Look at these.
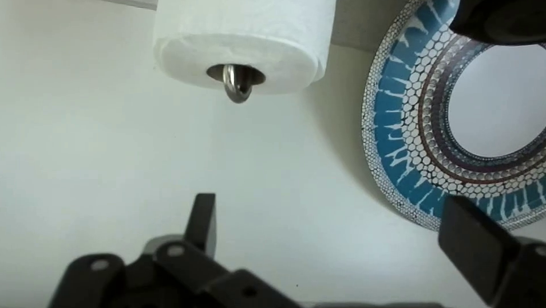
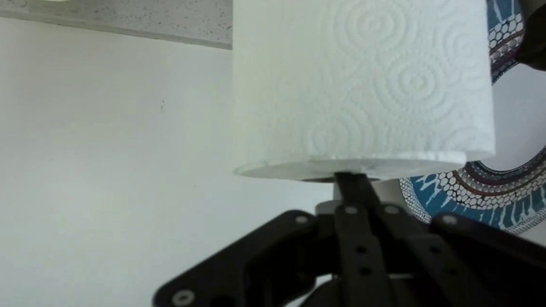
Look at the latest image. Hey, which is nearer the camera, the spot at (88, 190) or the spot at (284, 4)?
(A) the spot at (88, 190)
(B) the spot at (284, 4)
(B) the spot at (284, 4)
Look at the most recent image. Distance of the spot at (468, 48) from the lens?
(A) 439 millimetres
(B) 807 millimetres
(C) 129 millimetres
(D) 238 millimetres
(C) 129 millimetres
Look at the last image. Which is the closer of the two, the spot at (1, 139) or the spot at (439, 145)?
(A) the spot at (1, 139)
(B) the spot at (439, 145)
(B) the spot at (439, 145)
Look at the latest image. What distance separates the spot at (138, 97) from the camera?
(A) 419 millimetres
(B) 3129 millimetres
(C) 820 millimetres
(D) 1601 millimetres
(A) 419 millimetres
